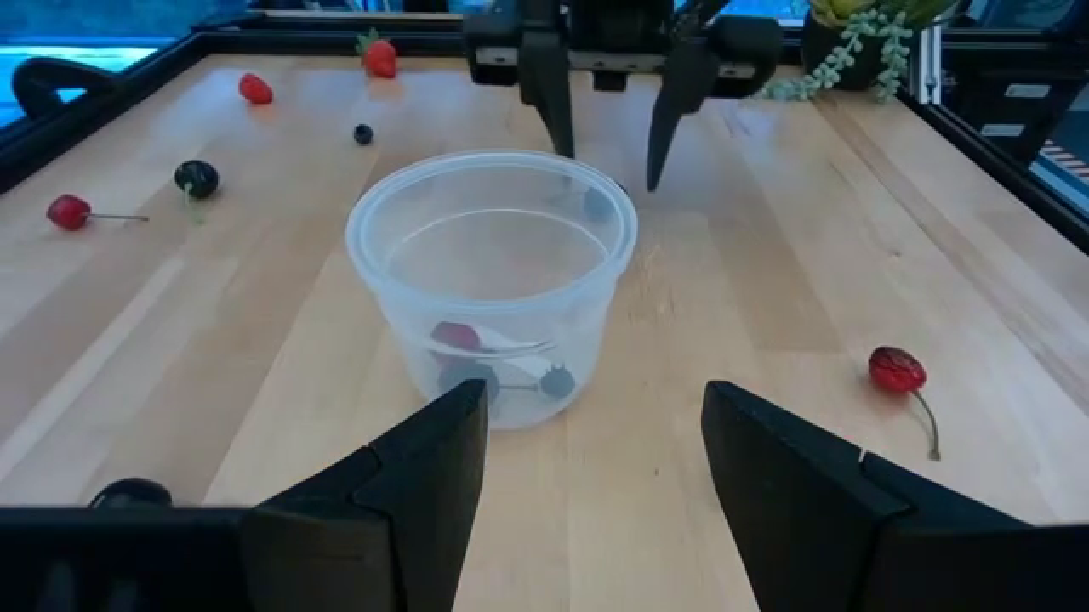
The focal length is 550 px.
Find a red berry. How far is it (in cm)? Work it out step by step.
Position in the image: (897, 374)
Edges: (898, 349), (898, 391)
Apparent size = 391 − 349 = 42 px
Physical size ≈ 1.9 cm
Distance = focal length × physical size ÷ apparent size = 550 × 1.9 ÷ 42 = 24.9 cm
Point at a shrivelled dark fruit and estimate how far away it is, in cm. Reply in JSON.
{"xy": [557, 381], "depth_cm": 21.7}
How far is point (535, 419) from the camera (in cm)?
23.5
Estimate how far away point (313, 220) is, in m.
0.35
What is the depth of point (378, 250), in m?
0.22
